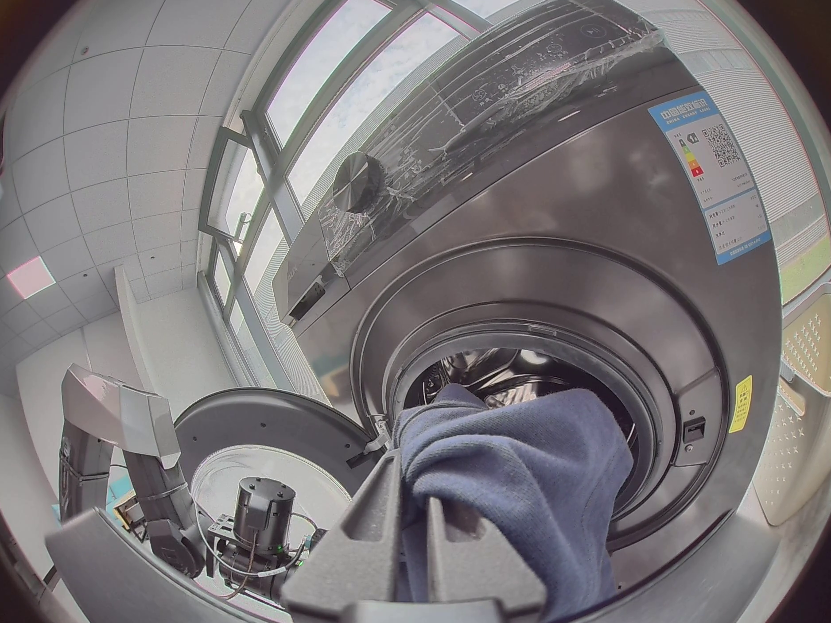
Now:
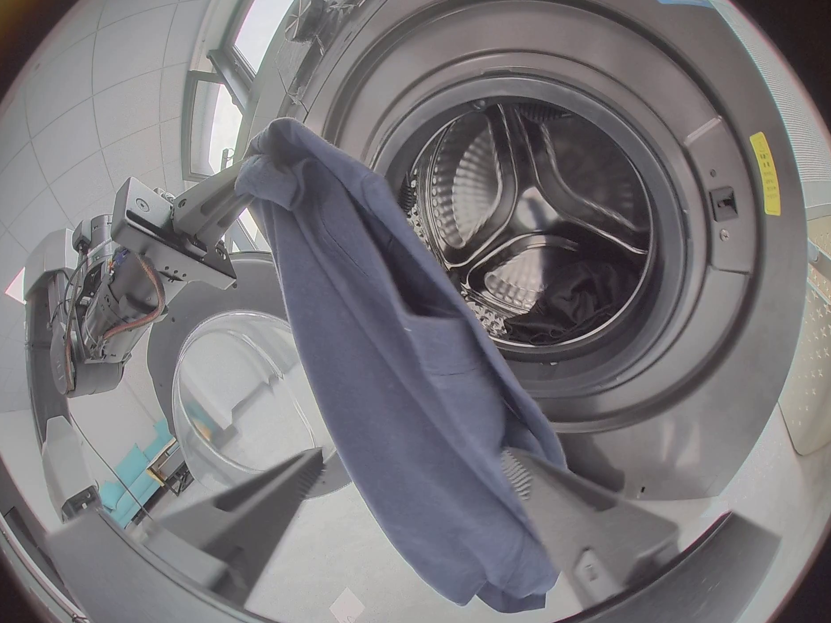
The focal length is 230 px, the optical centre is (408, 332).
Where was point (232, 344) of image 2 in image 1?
[257, 476]
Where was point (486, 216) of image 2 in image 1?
[491, 351]
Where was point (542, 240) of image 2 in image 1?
[540, 376]
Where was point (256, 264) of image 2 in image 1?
[286, 409]
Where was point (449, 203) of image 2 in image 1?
hidden
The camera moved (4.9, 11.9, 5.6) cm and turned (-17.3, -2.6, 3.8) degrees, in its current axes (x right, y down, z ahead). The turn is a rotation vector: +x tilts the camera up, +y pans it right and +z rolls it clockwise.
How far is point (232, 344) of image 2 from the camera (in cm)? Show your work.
Same point in image 1: (257, 476)
Lens distortion: too large to triangulate
Depth ~ 27.5 cm
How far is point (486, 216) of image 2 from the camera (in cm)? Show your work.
Same point in image 1: (491, 351)
Lens distortion: too large to triangulate
Depth ~ 43.3 cm
